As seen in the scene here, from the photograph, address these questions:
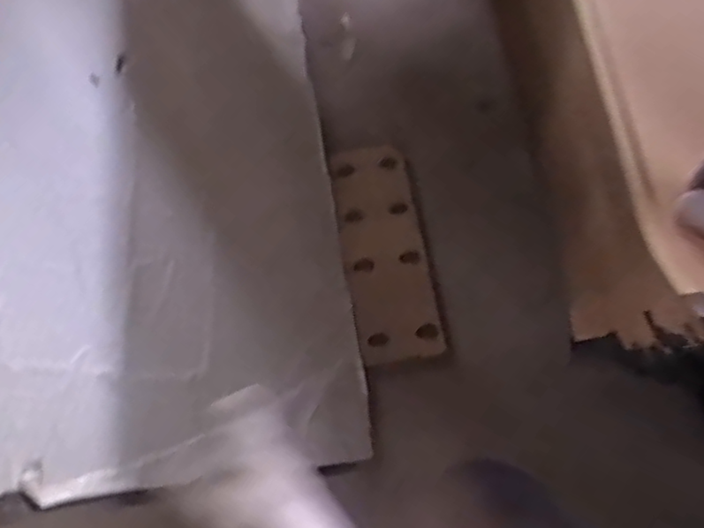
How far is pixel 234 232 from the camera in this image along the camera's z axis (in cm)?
92.5

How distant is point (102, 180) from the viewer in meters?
0.820

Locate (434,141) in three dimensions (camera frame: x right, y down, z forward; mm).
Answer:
(153, -228, 1197)

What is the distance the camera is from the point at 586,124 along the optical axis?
2.188 feet

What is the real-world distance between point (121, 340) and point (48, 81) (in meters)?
0.346

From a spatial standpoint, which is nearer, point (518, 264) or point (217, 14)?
point (518, 264)

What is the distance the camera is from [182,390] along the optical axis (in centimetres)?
79.6

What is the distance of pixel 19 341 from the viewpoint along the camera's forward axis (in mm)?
697

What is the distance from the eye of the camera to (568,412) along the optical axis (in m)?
0.686

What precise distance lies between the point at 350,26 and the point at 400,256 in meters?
0.465

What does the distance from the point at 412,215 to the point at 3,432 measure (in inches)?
25.40

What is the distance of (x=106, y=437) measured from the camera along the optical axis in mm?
721

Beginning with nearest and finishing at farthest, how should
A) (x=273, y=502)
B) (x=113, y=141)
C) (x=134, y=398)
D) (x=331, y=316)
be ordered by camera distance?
(x=273, y=502) → (x=134, y=398) → (x=113, y=141) → (x=331, y=316)

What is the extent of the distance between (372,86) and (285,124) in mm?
238

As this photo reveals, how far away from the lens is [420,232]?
1.033 m

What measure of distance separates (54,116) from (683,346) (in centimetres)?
75.7

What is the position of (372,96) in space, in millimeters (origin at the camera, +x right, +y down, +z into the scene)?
(39, -324, 1245)

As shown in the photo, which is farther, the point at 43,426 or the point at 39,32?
the point at 39,32

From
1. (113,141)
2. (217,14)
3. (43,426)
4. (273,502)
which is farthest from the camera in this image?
(217,14)

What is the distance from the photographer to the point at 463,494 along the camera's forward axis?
549 millimetres

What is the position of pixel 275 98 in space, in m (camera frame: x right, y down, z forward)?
(-0.130, -0.281, 1.091)

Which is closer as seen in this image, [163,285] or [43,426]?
[43,426]

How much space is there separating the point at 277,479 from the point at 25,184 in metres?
0.508
